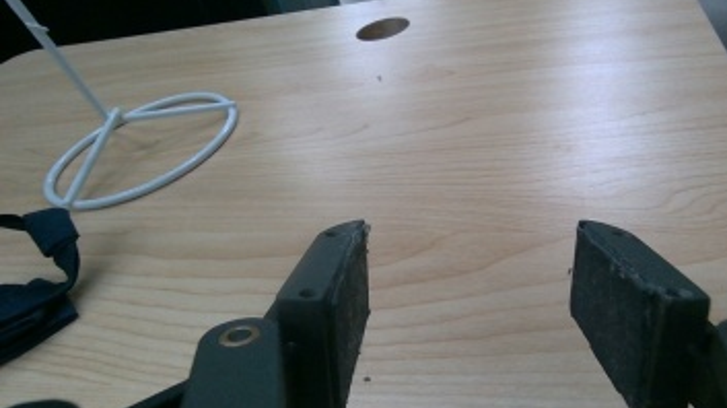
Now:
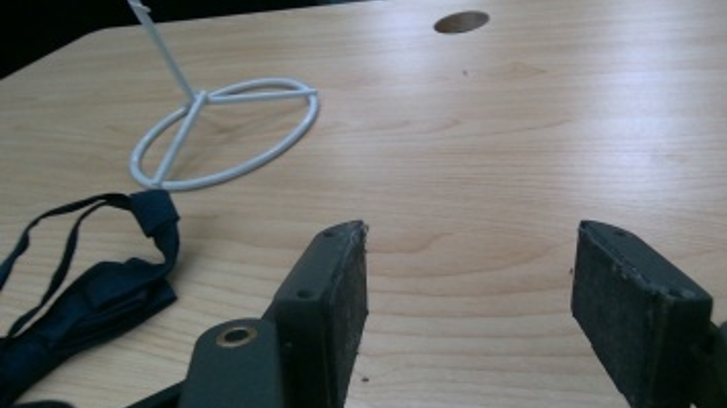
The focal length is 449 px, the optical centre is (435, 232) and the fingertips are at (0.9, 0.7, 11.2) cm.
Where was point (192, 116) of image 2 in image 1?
[104, 135]
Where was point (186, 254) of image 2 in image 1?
[91, 271]
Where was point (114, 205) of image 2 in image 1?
[7, 226]
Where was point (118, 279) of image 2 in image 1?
[13, 299]
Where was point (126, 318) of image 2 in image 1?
[22, 338]
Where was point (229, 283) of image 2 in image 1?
[133, 296]
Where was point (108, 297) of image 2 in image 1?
[3, 318]
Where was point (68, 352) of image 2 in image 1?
out of view
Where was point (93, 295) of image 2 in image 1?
out of view
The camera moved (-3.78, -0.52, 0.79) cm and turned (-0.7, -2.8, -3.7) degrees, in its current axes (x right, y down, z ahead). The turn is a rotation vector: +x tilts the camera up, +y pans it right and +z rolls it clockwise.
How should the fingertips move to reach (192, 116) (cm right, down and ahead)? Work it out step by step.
In image 1: (104, 135)
Lens distortion: small
Corrected for the turn = (104, 135) rotated by (0.7, 2.8, 3.7) degrees = (143, 113)
Parallax in x = 143 − 192 = -49 px
Pixels from centre = 143 − 435 = -292 px
Depth = (focal length × move right − pixels from centre × move ahead) ÷ parallax = (449 × (-3.78) − (-292) × 0.79) ÷ (-49) = (-1697.22 − (-230.68)) ÷ (-49) = -1466.54 ÷ (-49) = 29.9 cm
Right of the camera ≈ -16.3 cm
Down from the camera ≈ -7.8 cm
Offset = (right, down, depth) − fingertips = (-16.3, -7.8, 29.9) − (0.9, 0.7, 11.2) = (-17.2, -8.5, 18.7) cm
Would closing now pinch that exact spot? no
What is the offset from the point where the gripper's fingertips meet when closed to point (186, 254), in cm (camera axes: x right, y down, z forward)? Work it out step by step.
In image 1: (91, 271)
Lens distortion: small
Corrected for the turn = (91, 271) rotated by (0.7, 2.8, 3.7) degrees = (123, 243)
Parallax in x = 123 − 186 = -63 px
Pixels from centre = 123 − 435 = -312 px
Depth = (focal length × move right − pixels from centre × move ahead) ÷ parallax = (449 × (-3.78) − (-312) × 0.79) ÷ (-63) = (-1697.22 − (-246.48)) ÷ (-63) = -1450.74 ÷ (-63) = 23.0 cm
Right of the camera = (x − centre x) × depth ÷ focal length = (186 − 435) × 23.0 ÷ 449 = -12.8 cm
Down from the camera = (y − centre y) × depth ÷ focal length = (254 − 232) × 23.0 ÷ 449 = 1.1 cm
Offset = (right, down, depth) − fingertips = (-12.8, 1.1, 23.0) − (0.9, 0.7, 11.2) = (-13.7, 0.4, 11.8) cm
Would closing now pinch that exact spot? no
